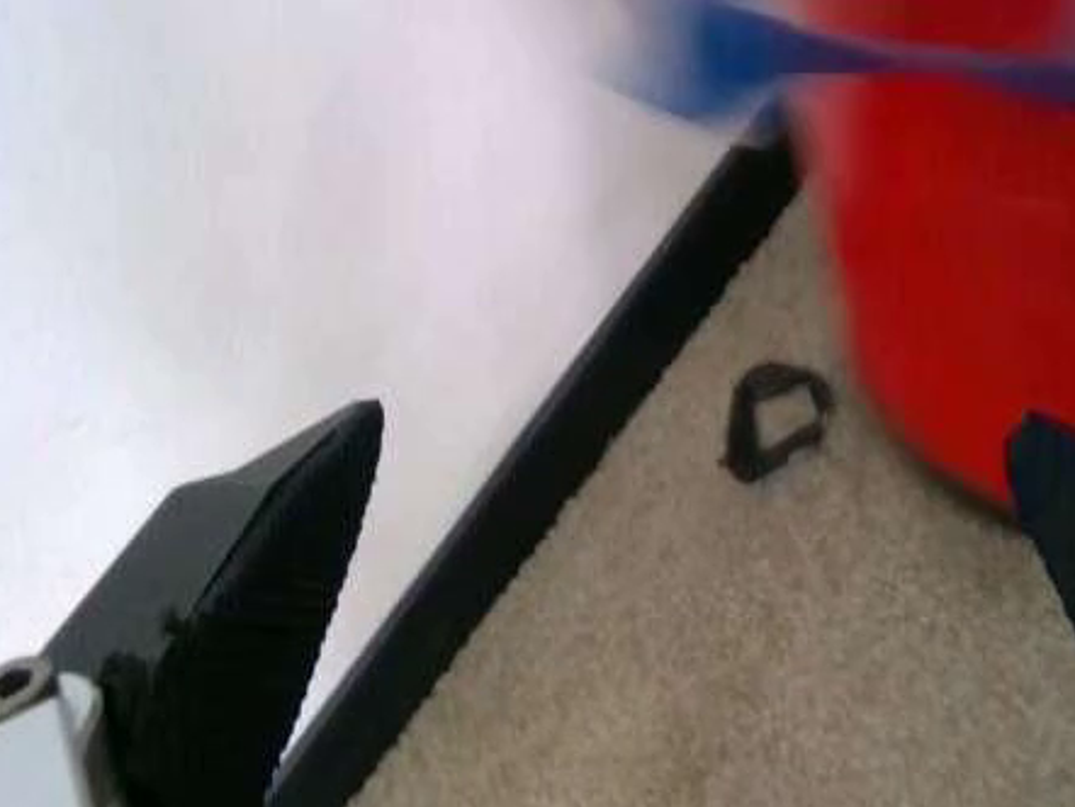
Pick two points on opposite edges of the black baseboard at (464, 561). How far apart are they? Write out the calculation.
True size ≈ 4.4 cm
Edge pixels: (442, 545), (503, 590)
Size in pixels = √((503 - 442)² + (590 - 545)²) = 76 px
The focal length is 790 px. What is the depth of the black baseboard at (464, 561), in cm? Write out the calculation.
Distance = focal length · true size / size in pixels = 790 · 4.4 / 76 = 45.7 cm
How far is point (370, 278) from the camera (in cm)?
41.4
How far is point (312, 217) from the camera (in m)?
0.394
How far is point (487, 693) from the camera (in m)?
0.459
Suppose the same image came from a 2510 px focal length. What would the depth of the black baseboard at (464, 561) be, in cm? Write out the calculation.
Distance = focal length · true size / size in pixels = 2510 · 4.4 / 76 = 145.3 cm
